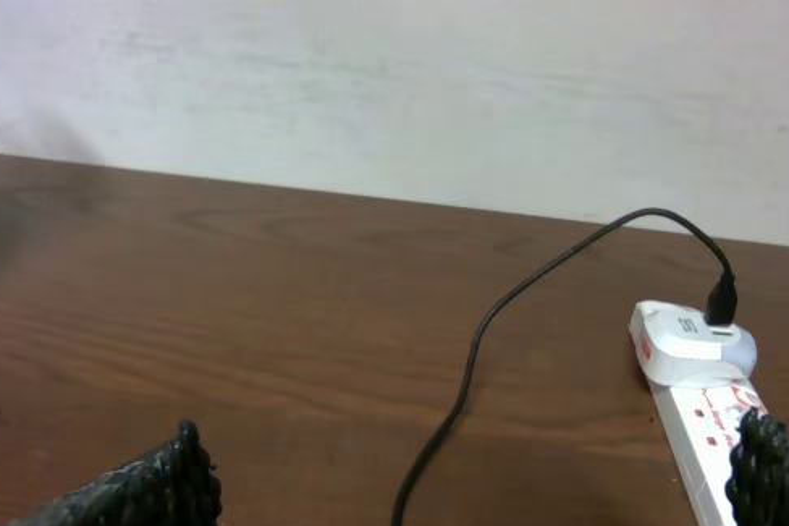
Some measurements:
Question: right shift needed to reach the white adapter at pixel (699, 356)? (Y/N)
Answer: Y.

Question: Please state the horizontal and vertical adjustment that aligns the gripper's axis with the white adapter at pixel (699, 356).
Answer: Right: 5.8 inches, down: 4.0 inches.

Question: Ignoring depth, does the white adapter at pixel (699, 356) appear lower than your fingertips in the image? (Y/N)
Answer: N.

